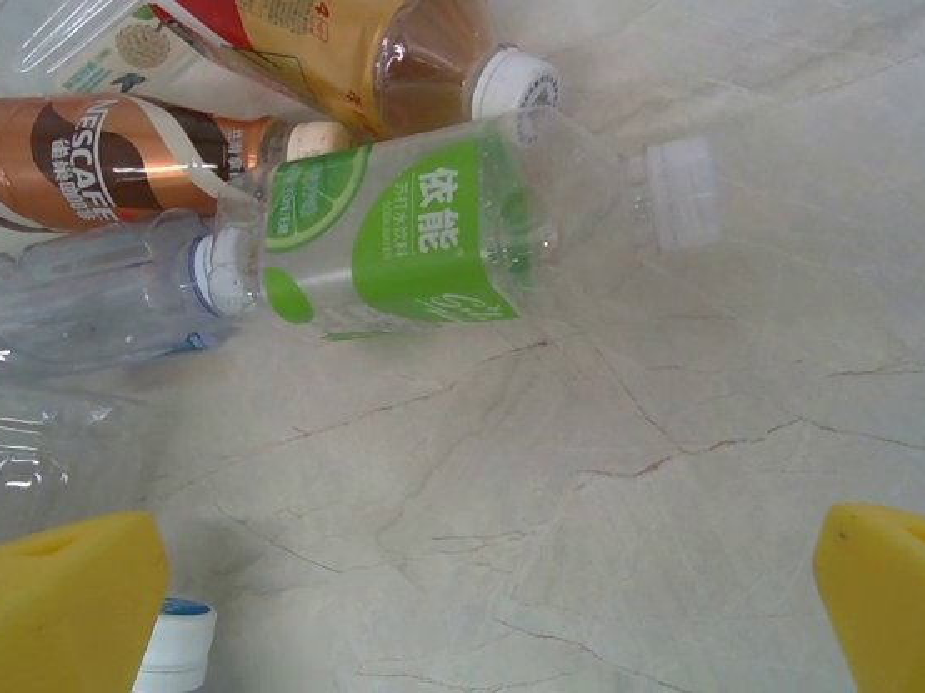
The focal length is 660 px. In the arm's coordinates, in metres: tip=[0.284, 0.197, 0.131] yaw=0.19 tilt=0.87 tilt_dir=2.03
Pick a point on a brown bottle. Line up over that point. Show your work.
Brown bottle: at (104, 169)
Going straight down, the gripper lands at: (609, 545)
Gap right in the picture: about -0.173 m
Gap up in the picture: about 0.137 m
Picture right, in the arm's axes = (cos(yaw), sin(yaw)) = (cos(0.19), sin(0.19)) = (0.982, 0.189)
Picture up, in the arm's axes = (-sin(yaw), cos(yaw)) = (-0.189, 0.982)
Move = gap right * picture right + gap up * picture up = -0.173 * (0.982, 0.189) + 0.137 * (-0.189, 0.982) = (-0.196, 0.102) m
Goal = tip + move = (0.284, 0.197) + (-0.196, 0.102) = (0.088, 0.299) m
Length of the move = sqrt((-0.196)^2 + 0.102^2) = 0.221 m
Lined up before the move (within 0.02 m)? 0.221 >= 0.02, so no
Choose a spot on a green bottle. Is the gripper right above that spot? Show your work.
Green bottle: at (437, 235)
Going straight down, the gripper lands at: (609, 545)
Gap right in the picture: about -0.033 m
Gap up in the picture: about 0.082 m
Picture right, in the arm's axes = (cos(yaw), sin(yaw)) = (cos(0.19), sin(0.19)) = (0.982, 0.189)
Picture up, in the arm's axes = (-sin(yaw), cos(yaw)) = (-0.189, 0.982)
Move = gap right * picture right + gap up * picture up = -0.033 * (0.982, 0.189) + 0.082 * (-0.189, 0.982) = (-0.048, 0.074) m
Goal = tip + move = (0.284, 0.197) + (-0.048, 0.074) = (0.236, 0.271) m
Length of the move = sqrt((-0.048)^2 + 0.074^2) = 0.088 m
Lined up (within 0.02 m)? 0.088 >= 0.02, so no
